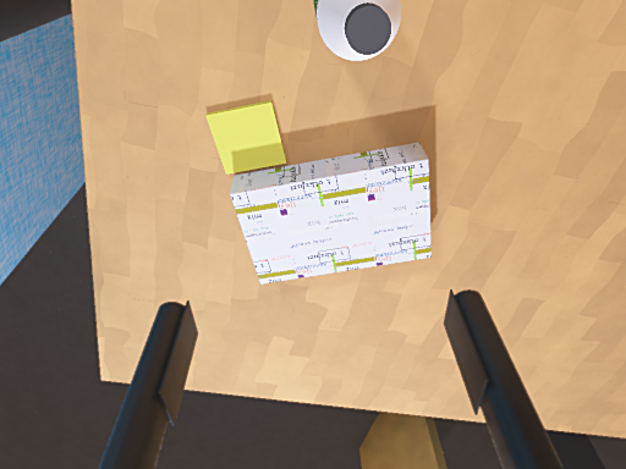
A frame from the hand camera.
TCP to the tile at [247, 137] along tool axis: 38 cm
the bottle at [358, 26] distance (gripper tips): 22 cm
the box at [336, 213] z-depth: 52 cm
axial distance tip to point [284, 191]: 34 cm
